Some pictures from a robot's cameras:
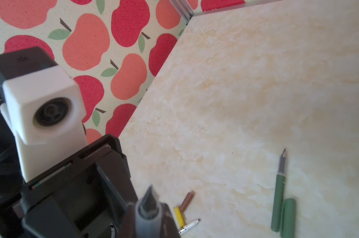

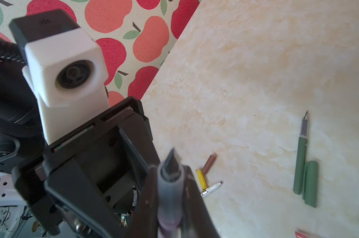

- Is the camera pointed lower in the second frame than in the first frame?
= yes
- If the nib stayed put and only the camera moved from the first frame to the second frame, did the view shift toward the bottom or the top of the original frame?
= the bottom
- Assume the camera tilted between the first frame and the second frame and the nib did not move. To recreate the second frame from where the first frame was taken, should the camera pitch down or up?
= down
